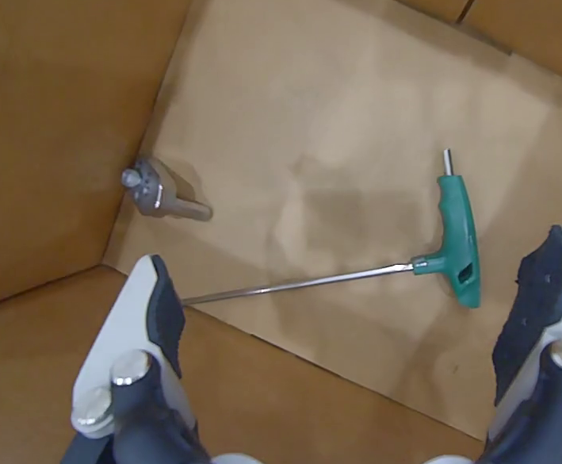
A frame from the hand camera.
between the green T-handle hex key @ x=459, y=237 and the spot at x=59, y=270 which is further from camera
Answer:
spot at x=59, y=270
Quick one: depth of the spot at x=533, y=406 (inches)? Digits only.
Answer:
2.5
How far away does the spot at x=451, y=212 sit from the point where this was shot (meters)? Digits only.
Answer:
0.198
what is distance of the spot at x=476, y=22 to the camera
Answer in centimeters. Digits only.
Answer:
18.0
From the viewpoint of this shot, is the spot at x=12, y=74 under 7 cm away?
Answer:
Nope.
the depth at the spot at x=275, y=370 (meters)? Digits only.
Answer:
0.231
